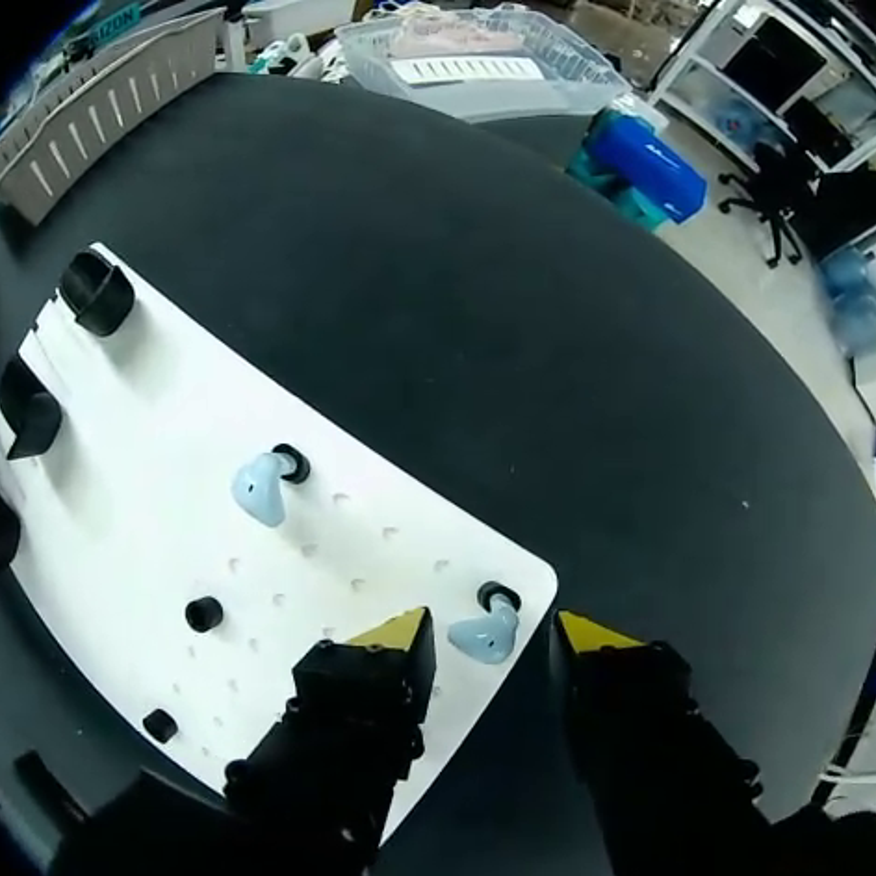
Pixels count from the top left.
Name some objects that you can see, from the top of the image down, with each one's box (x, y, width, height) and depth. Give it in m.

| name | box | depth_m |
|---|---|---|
| light blue plastic piece | [230, 453, 67, 74] | 0.085 |
| light blue plastic piece | [447, 594, 73, 70] | 0.092 |

